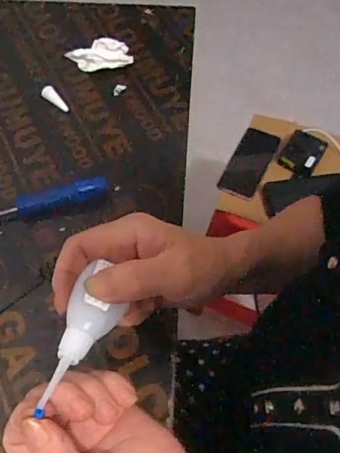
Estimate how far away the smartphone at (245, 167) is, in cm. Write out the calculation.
Edges: (265, 132), (232, 194)
Physical size across the line of sight: about 14.0 cm
Size in the image = sqrt((265 - 232)^2 + (194 - 132)^2) = 70 px
Focal length: about 440 px
Distance from the camera = focal length * physical size / size in the image = 440 * 14.0 / 70 = 88.0 cm
